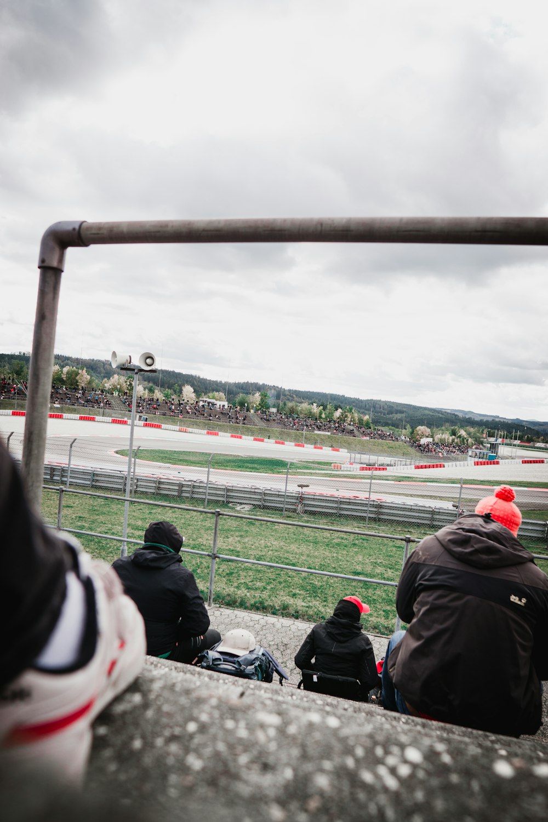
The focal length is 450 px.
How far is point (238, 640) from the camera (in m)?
3.566
